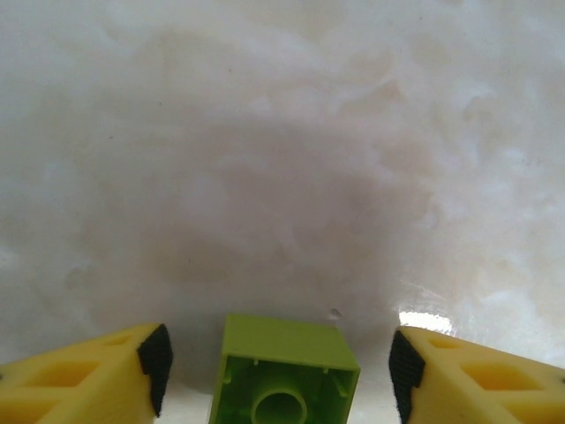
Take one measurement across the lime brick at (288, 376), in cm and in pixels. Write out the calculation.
Physical span ≈ 3.2 cm
Edge pixels: (219, 367), (356, 385)
Apparent span = √((356 − 219)² + (385 − 367)²) = 138 px
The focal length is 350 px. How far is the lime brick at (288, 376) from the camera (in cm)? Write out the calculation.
Distance from the camera = focal length × physical span / apparent span = 350 × 3.2 / 138 = 8.1 cm
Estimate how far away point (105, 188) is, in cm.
8.8
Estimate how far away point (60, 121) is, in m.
0.084
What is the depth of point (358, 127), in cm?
9.2
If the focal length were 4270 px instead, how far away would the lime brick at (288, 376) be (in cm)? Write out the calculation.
Distance from the camera = focal length × physical span / apparent span = 4270 × 3.2 / 138 = 99.0 cm
